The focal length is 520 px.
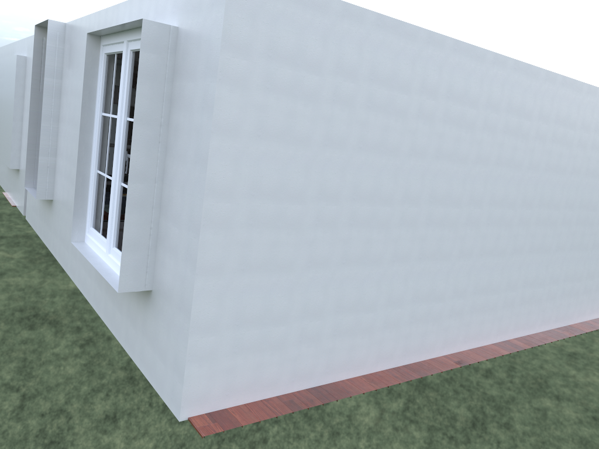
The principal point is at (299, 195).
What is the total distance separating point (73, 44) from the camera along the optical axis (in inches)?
247

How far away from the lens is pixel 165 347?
376 centimetres

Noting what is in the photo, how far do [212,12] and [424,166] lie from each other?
2249mm

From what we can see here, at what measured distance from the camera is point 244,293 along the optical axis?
144 inches

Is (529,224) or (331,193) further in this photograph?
(529,224)

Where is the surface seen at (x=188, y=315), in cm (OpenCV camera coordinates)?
(-75, 80, 347)

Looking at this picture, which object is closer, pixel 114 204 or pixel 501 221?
pixel 114 204

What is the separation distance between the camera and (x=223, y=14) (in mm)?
3198

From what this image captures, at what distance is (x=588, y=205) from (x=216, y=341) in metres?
5.15

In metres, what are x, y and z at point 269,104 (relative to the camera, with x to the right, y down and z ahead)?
(-0.20, -0.61, 3.50)

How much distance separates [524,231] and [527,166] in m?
0.74

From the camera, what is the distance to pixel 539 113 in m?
5.44

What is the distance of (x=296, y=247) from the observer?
386 centimetres

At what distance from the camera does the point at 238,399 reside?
3800 mm

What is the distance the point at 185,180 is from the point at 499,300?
12.6ft

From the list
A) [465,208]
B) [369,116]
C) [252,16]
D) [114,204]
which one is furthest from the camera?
[465,208]

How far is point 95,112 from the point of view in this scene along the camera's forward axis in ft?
16.2

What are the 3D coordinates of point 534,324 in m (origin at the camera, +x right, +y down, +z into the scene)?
(2.83, 1.54, 6.22)

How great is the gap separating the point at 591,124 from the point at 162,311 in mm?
5318

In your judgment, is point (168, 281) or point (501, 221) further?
point (501, 221)

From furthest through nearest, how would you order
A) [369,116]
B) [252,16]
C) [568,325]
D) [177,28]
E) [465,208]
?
[568,325] > [465,208] > [369,116] > [177,28] > [252,16]

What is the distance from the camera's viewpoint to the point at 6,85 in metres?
9.82

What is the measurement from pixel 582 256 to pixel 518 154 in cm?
223
